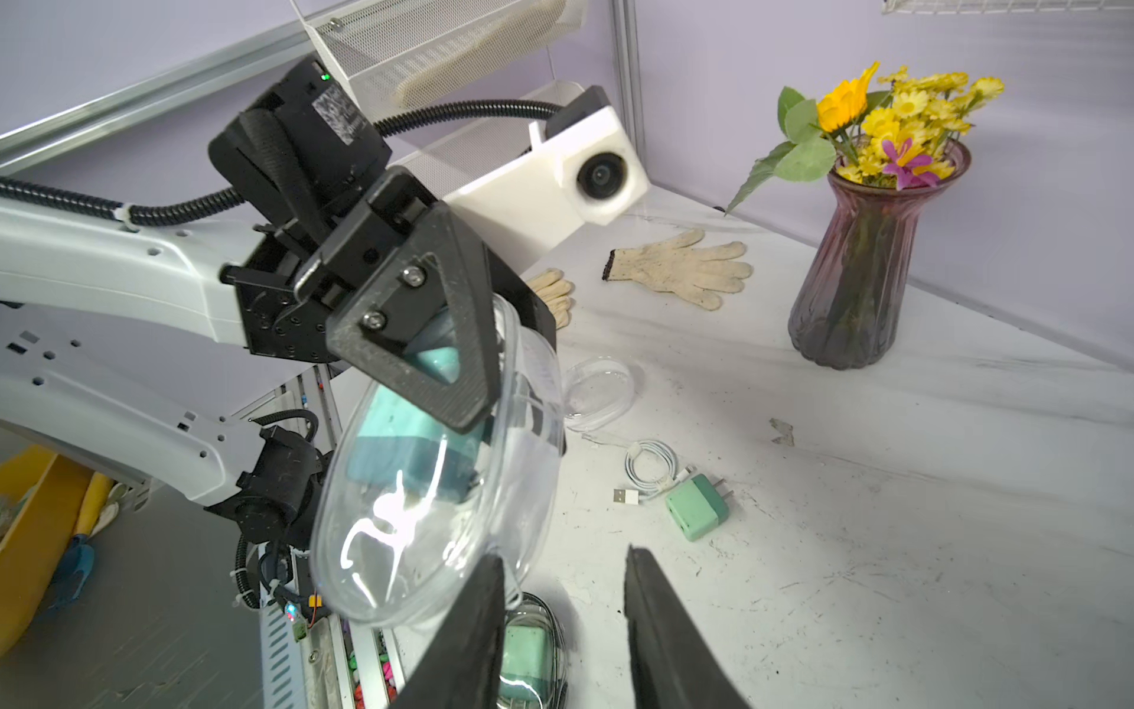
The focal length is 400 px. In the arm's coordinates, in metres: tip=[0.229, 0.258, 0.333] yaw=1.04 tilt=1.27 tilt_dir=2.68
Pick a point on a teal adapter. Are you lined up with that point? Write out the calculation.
Teal adapter: pixel (405, 454)
Spot straight below the gripper: below the picture
Gap right in the picture ≈ -0.048 m
Gap up in the picture ≈ 0.033 m
Picture right, in the arm's axes = (cos(yaw), sin(yaw)) = (cos(1.04), sin(1.04)) = (0.506, 0.862)
Picture up, in the arm's axes = (-sin(yaw), cos(yaw)) = (-0.862, 0.506)
Move = gap right × picture right + gap up × picture up = -0.048 × (0.506, 0.862) + 0.033 × (-0.862, 0.506) = (-0.053, -0.025) m
Goal = tip + move = (0.229, 0.258) + (-0.053, -0.025) = (0.176, 0.233) m
Length of the move = √((-0.053)² + (-0.025)²) = 0.059 m
Lined up (within 0.02 m)? 0.059 ≥ 0.02, so no
